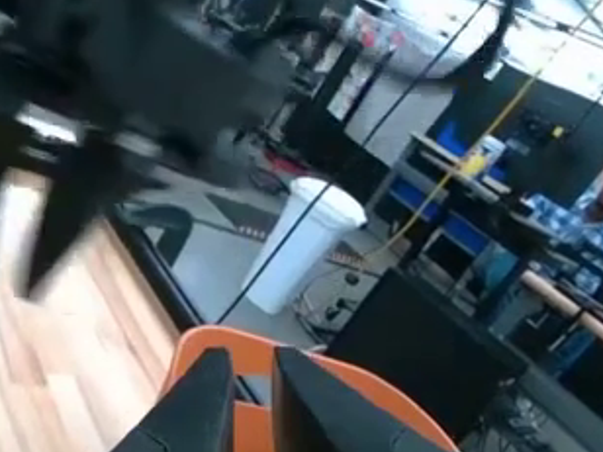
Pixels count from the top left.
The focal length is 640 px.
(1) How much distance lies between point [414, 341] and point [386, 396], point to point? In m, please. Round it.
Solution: About 2.09 m
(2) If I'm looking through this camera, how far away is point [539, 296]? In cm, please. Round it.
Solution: About 267 cm
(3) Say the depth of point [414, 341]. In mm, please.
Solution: About 2433 mm
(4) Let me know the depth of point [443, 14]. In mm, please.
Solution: About 4646 mm
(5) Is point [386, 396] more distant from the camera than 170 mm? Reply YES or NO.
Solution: YES
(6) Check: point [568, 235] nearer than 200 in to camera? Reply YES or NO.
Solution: YES
